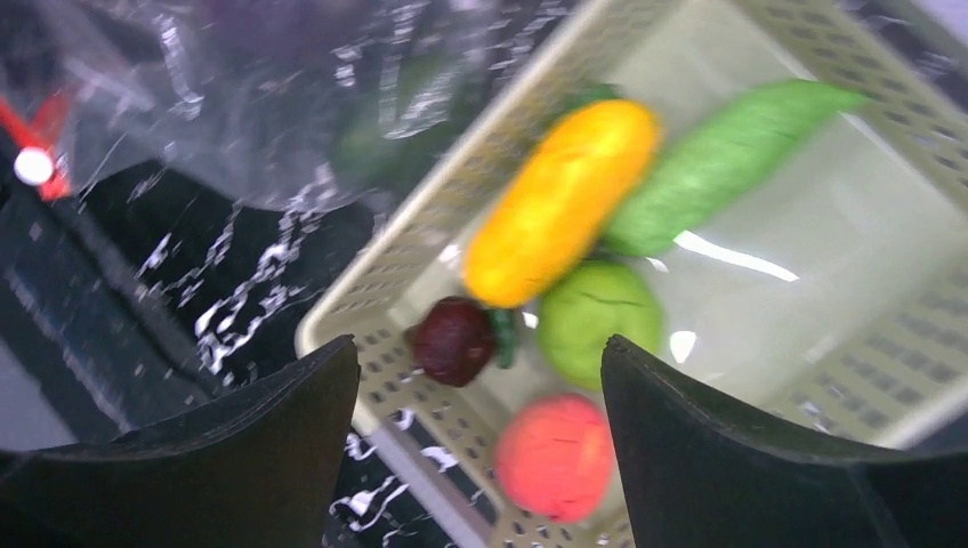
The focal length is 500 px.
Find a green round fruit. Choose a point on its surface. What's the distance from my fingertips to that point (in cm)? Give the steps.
Where the fingertips would meet: pixel (478, 342), depth ≈ 14.9 cm
Green round fruit: pixel (599, 305), depth ≈ 23.0 cm
Ahead = object depth - fingertip depth = 23.0 - 14.9 = 8.1 cm
Right of the fingertips ≈ 5.5 cm
Down from the fingertips ≈ -0.7 cm
Straight-line distance = √(ahead² + right² + down²) = √(8.1² + 5.5² + (-0.7)²) = 9.8 cm
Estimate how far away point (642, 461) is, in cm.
10.9
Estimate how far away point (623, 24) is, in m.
0.23
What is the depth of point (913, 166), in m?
0.24
